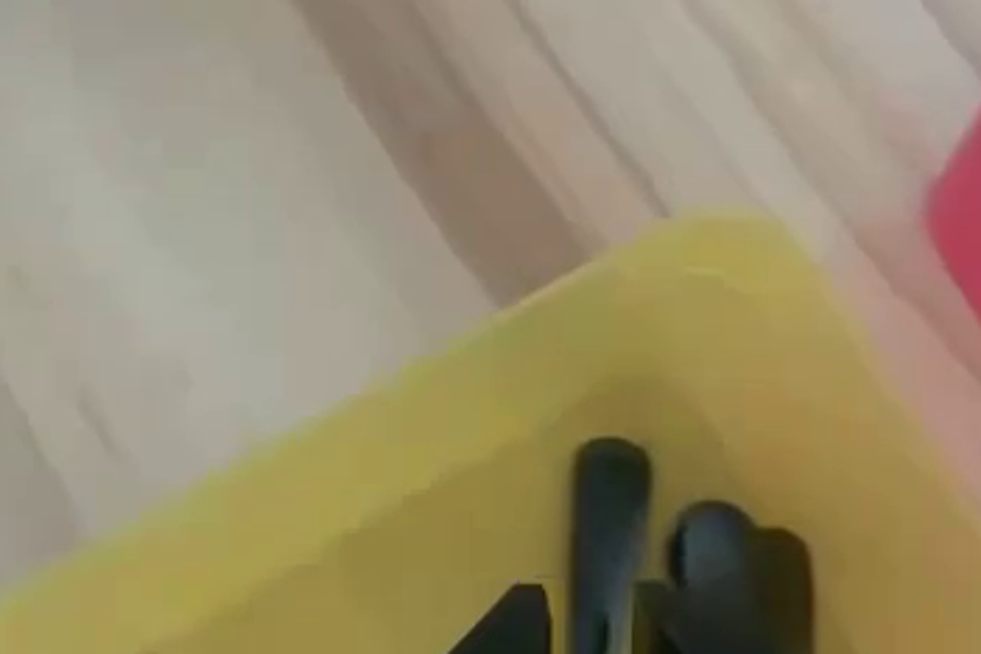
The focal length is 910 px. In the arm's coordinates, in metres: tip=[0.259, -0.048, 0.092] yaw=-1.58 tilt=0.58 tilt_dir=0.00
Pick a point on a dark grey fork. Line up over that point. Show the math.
Dark grey fork: pixel (602, 524)
Spot straight below the gripper: (563, 637)
Gap right in the image ≈ 0.009 m
Gap up in the image ≈ 0.025 m
Image right, in the arm's axes = (cos(yaw), sin(yaw)) = (cos(-1.58), sin(-1.58)) = (-0.009, -1.000)
Image up, in the arm's axes = (-sin(yaw), cos(yaw)) = (1.000, -0.009)
Move = gap right × image right + gap up × image up = 0.009 × (-0.009, -1.000) + 0.025 × (1.000, -0.009) = (0.025, -0.009) m
Goal = tip + move = (0.259, -0.048) + (0.025, -0.009) = (0.284, -0.057) m
Length of the move = √(0.025² + (-0.009)²) = 0.027 m
Already lined up (within 0.02 m)? 0.027 ≥ 0.02, so no
